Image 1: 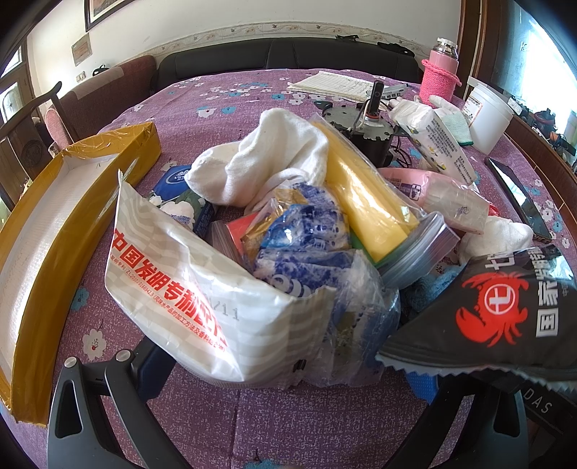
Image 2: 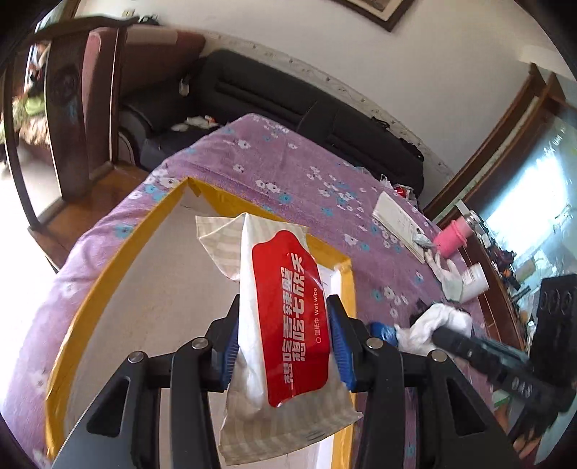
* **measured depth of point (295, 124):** 128 centimeters
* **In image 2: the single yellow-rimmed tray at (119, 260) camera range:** 15 centimeters
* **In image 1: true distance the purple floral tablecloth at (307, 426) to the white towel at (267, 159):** 13 centimeters
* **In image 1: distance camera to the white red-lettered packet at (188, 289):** 7 centimeters
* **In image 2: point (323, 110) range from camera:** 124 centimeters
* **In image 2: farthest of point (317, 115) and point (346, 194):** Point (317, 115)
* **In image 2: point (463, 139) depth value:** 130 centimeters
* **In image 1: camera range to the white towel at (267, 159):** 10 centimeters
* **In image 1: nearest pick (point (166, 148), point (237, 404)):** Point (237, 404)
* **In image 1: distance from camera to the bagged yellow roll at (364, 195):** 8 centimeters
